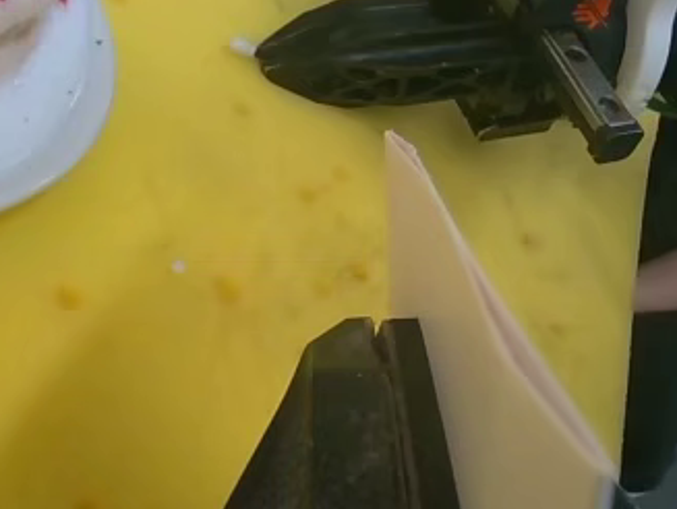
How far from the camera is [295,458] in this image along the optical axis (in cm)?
6.1

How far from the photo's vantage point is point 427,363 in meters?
0.070

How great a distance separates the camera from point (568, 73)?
17.2 cm

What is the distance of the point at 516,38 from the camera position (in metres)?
0.182

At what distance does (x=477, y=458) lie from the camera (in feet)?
0.195

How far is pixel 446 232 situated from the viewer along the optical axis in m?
0.075

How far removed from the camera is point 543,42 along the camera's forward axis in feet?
0.578
